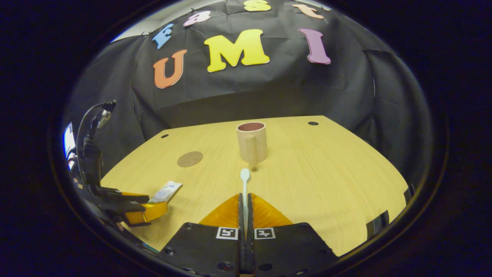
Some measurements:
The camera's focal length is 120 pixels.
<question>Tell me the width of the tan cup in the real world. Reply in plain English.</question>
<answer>In reality, the tan cup is 0.072 m wide.</answer>
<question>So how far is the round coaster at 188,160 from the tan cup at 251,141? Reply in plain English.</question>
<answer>Taking depth into account, the round coaster at 188,160 and the tan cup at 251,141 are 0.235 m apart.</answer>
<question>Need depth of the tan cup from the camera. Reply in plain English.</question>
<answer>The tan cup lies at roughly 0.276 m from the camera.</answer>
